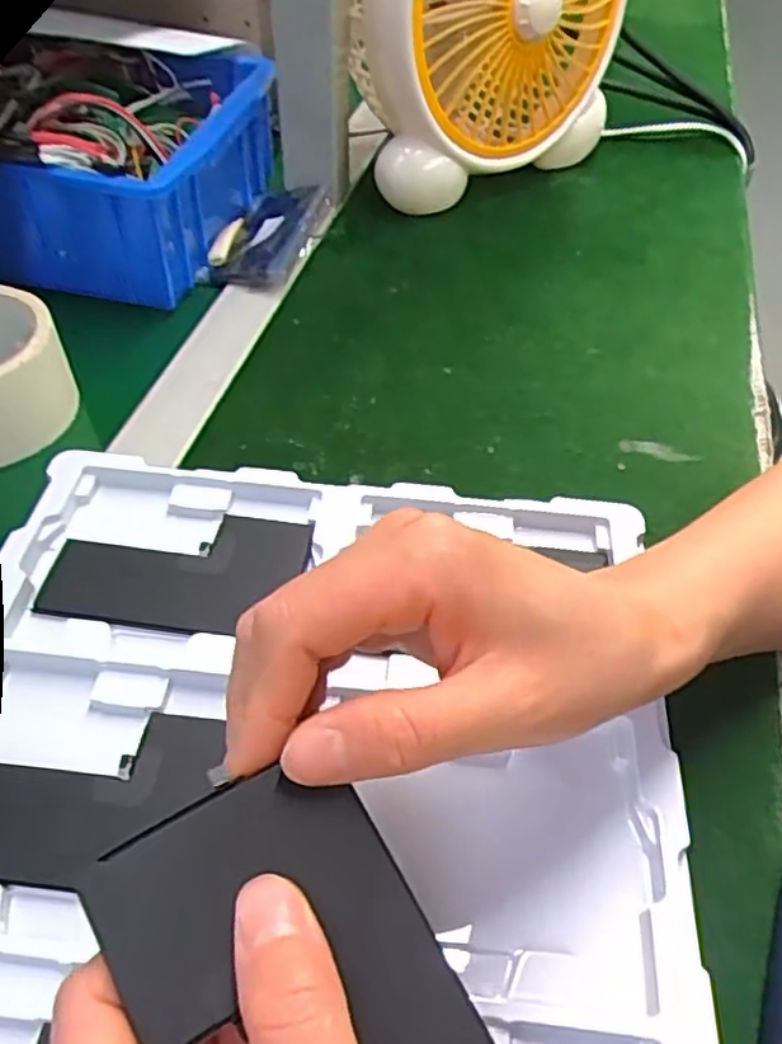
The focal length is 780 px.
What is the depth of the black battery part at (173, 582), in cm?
34.1
